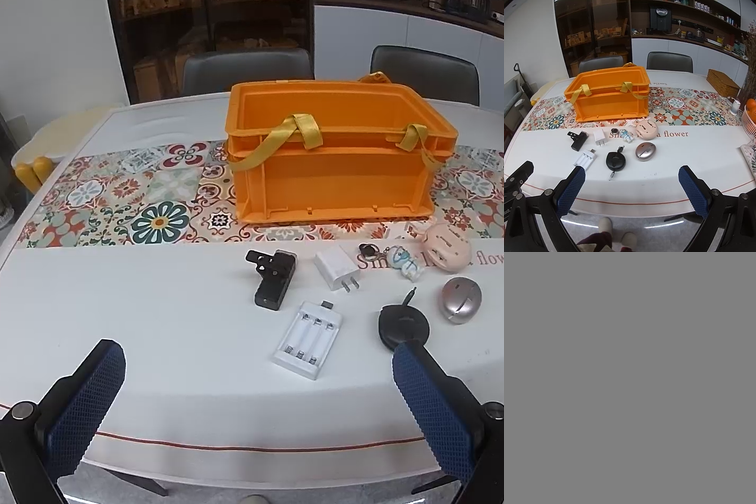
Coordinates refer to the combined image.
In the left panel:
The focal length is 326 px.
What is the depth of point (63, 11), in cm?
115.9
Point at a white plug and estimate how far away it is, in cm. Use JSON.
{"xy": [336, 267], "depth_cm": 36.4}
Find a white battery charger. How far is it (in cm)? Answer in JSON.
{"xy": [308, 338], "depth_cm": 32.3}
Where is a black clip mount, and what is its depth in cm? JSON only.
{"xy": [272, 277], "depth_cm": 35.5}
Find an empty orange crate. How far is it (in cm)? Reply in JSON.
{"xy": [337, 156], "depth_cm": 37.5}
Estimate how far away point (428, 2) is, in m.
1.142
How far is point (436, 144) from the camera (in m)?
0.342
